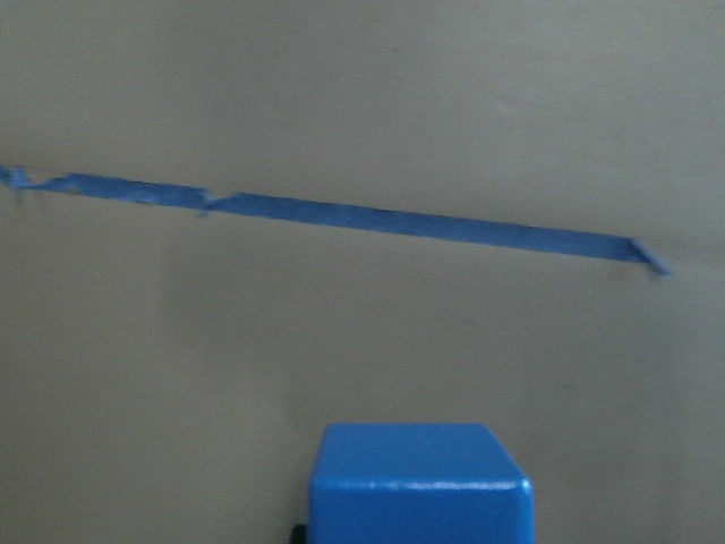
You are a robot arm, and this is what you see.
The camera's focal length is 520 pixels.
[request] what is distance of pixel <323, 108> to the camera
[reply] About 23.2 centimetres.
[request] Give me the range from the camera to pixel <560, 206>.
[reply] About 21.9 centimetres.
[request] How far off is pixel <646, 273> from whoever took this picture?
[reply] About 21.3 centimetres.
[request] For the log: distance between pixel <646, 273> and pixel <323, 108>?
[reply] About 15.3 centimetres.
